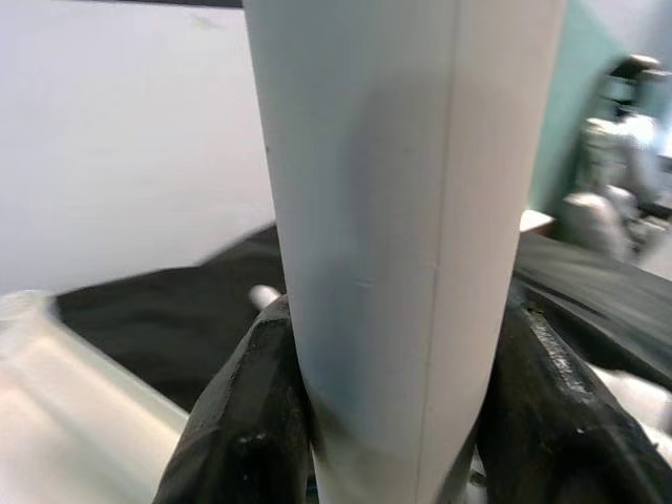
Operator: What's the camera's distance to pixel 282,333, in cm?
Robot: 7.1cm
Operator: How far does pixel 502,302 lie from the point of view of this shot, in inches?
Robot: 2.4in
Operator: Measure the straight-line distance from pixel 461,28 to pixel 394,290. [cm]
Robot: 3.1cm
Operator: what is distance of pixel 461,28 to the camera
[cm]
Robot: 4.7cm
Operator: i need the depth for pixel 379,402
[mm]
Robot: 61mm
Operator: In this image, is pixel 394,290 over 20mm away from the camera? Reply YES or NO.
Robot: YES
